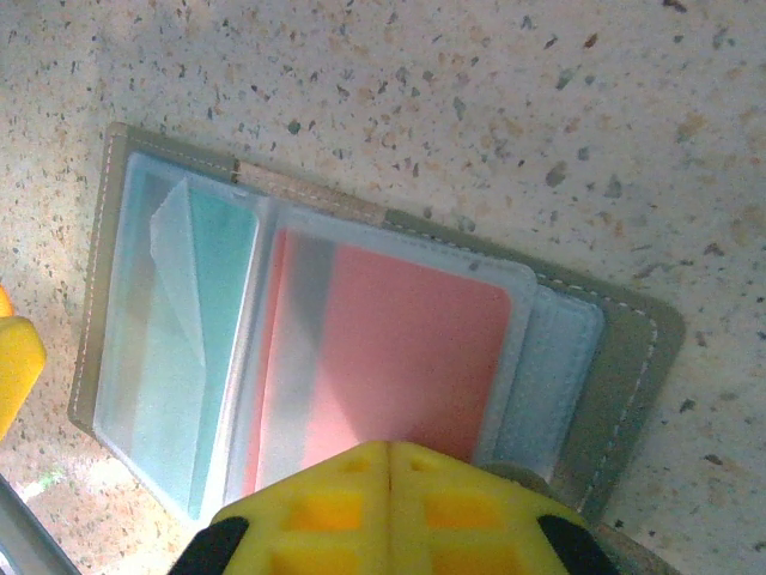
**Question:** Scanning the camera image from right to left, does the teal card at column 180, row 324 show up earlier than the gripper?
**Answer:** No

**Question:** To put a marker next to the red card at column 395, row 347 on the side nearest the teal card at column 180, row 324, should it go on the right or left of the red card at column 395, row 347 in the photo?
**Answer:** Left

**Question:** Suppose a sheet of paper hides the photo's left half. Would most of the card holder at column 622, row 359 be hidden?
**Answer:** No

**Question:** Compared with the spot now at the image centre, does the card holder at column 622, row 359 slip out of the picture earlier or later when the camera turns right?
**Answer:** Later

